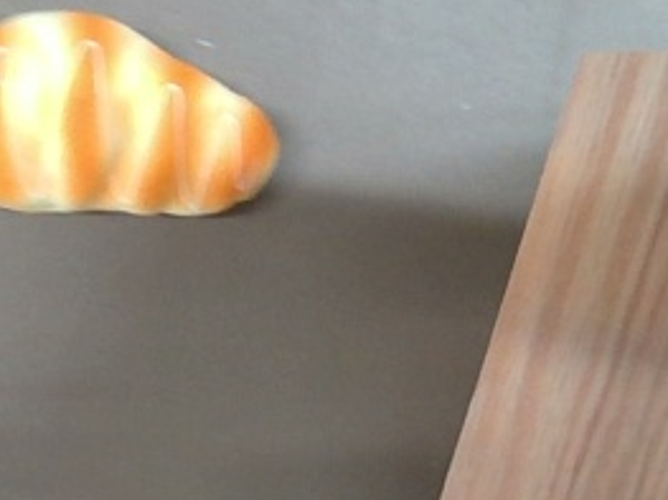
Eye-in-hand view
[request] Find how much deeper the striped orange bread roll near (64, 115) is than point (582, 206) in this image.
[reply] around 11.8 cm
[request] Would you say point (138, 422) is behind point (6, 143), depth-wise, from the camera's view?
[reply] yes
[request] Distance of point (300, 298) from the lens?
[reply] around 37.3 cm
